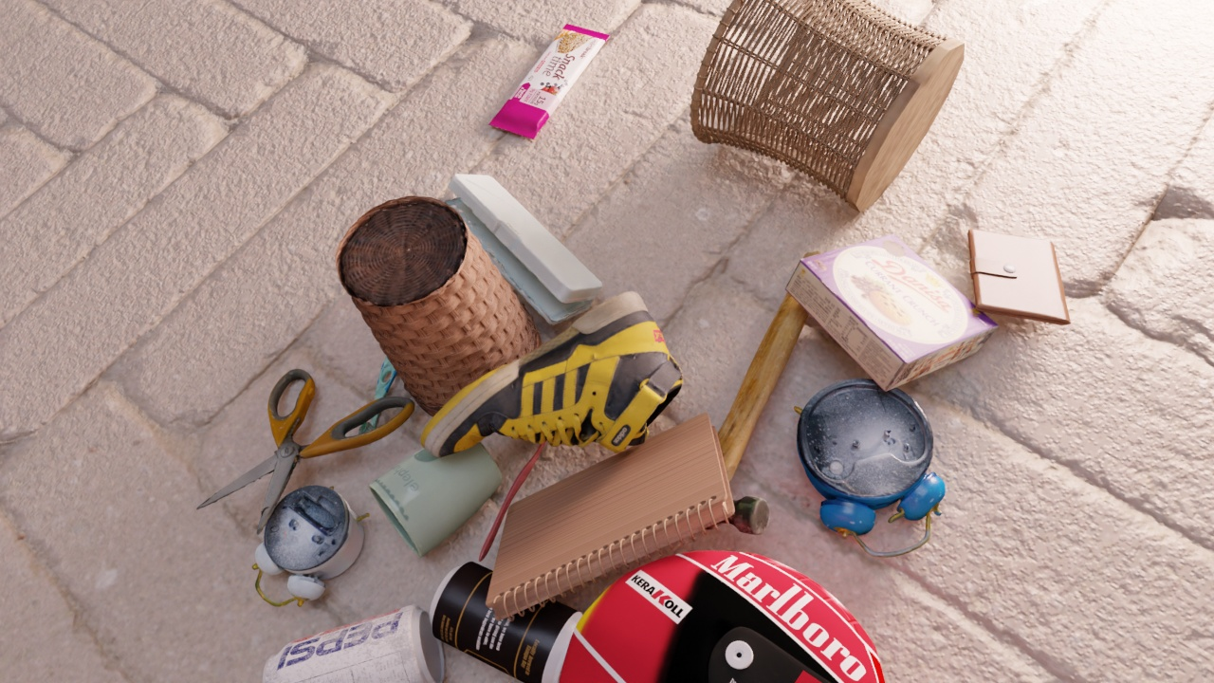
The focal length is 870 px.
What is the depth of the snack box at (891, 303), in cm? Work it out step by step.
Edge pixels: (832, 250), (948, 365)
Actual span ≈ 15.6 cm
Span in pixels = √((948 − 832)² + (365 − 250)²) = 163 px
Depth = focal length × actual span ÷ span in pixels = 870 × 15.6 ÷ 163 = 83.3 cm
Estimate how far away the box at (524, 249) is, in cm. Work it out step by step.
Edge pixels: (451, 178), (584, 311)
Actual span ≈ 20.2 cm
Span in pixels = √((584 − 451)² + (311 − 178)²) = 188 px
Depth = focal length × actual span ÷ span in pixels = 870 × 20.2 ÷ 188 = 93.5 cm
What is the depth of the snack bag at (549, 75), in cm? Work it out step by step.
Edge pixels: (586, 28), (509, 132)
Actual span ≈ 16.7 cm
Span in pixels = √((586 − 509)² + (132 − 28)²) = 129 px
Depth = focal length × actual span ÷ span in pixels = 870 × 16.7 ÷ 129 = 112.6 cm
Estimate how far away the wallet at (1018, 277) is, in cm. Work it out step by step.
Edge pixels: (970, 276), (1060, 276)
Actual span ≈ 8.9 cm
Span in pixels = 1060 − 970 = 90 px
Depth = focal length × actual span ÷ span in pixels = 870 × 8.9 ÷ 90 = 86.0 cm
